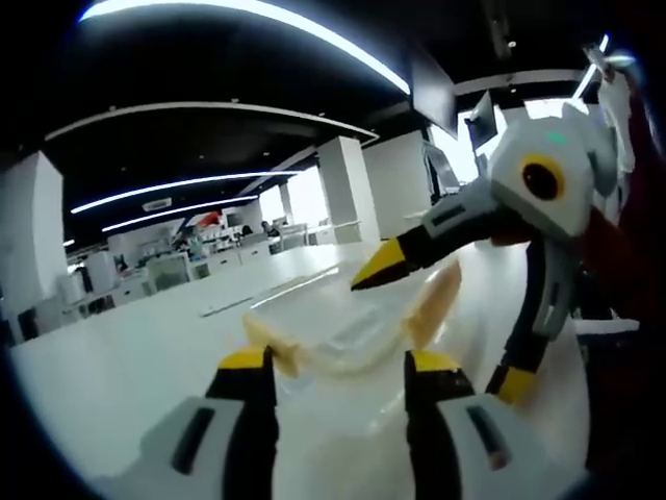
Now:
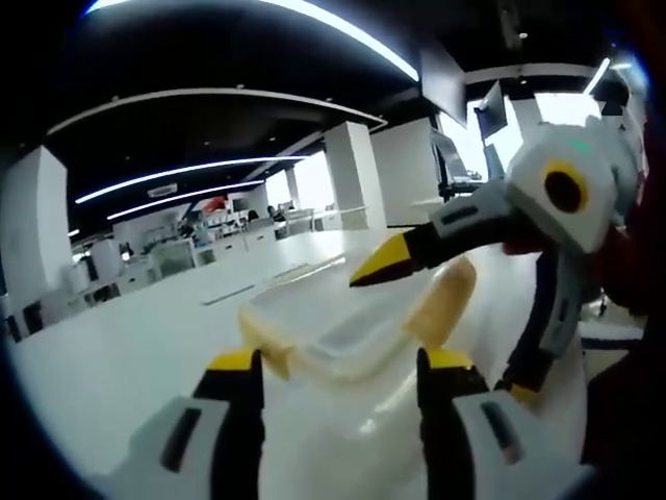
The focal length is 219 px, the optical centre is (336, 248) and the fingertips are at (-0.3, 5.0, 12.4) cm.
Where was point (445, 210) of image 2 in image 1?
[435, 212]
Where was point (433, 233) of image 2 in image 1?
[425, 235]
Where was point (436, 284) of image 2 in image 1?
[429, 285]
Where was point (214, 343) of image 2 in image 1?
[216, 350]
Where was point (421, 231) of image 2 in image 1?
[414, 234]
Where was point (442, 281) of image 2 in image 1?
[435, 282]
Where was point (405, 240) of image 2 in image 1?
[399, 243]
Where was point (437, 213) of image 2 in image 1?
[427, 215]
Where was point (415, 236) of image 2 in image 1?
[408, 239]
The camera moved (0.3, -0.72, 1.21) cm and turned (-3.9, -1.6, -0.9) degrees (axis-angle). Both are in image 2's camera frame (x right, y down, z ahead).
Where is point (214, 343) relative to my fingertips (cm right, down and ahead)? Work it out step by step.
Match in image 1: (216, 350)
Lens distortion: too large to triangulate
Depth ~ 25.5 cm
Right of the camera ~ -17.3 cm
Down from the camera ~ 13.4 cm
From the fingertips = (right, down, depth) - fingertips = (-17.3, 13.4, 25.5) - (-0.3, 5.0, 12.4) = (-17.0, 8.4, 13.1) cm
If I closed now, would that point be between the fingertips? no
